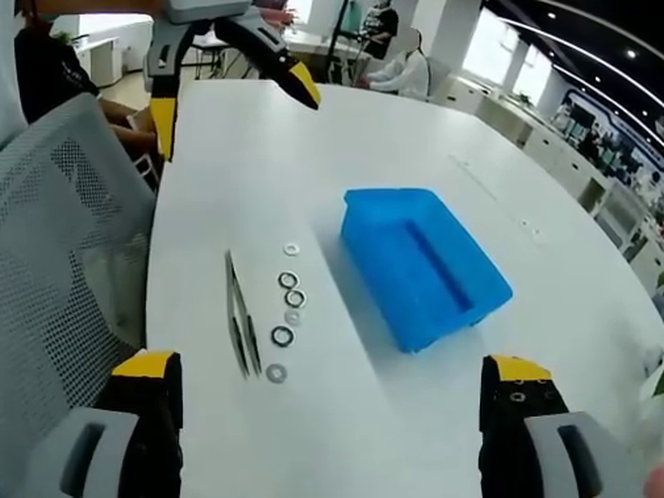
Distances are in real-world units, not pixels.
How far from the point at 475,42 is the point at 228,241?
18.111 feet

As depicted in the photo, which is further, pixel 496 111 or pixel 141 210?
pixel 496 111

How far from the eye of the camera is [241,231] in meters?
0.280

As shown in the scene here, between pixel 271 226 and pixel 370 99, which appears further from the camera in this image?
pixel 370 99

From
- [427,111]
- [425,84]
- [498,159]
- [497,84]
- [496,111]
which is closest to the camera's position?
[498,159]

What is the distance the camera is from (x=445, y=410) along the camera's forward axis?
0.628 ft

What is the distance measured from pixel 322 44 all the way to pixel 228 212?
7.804ft

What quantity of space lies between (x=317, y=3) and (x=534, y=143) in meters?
3.365

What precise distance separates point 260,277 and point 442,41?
465.8 centimetres

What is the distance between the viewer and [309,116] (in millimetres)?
546

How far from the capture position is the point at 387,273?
230mm

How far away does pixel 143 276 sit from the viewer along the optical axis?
0.245m

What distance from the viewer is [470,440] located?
172 millimetres

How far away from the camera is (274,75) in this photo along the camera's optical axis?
0.216m

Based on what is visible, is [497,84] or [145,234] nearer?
[145,234]

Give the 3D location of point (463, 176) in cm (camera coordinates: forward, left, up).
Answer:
(51.4, -27.1, 14.6)

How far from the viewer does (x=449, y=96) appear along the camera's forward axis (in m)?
3.116

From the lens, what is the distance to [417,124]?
0.689 m

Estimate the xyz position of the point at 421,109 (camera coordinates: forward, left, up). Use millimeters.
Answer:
(841, -310, 479)

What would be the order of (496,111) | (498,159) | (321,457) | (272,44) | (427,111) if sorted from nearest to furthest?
1. (321,457)
2. (272,44)
3. (498,159)
4. (427,111)
5. (496,111)

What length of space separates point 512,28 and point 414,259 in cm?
629.8

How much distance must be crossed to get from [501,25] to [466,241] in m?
6.024

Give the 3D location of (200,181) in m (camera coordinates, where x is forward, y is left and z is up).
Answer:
(0.322, 0.169, 0.084)
